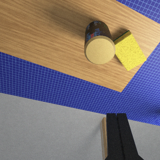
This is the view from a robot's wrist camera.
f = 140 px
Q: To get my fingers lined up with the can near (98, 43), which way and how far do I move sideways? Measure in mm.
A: Something like 12 mm to the left.
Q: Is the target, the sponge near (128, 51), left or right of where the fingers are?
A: Right, that's it.
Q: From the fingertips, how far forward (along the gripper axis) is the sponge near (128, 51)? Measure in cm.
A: About 26.2 cm, forward only.
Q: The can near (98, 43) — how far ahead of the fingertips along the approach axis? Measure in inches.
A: The can near (98, 43) is 6.6 in ahead.
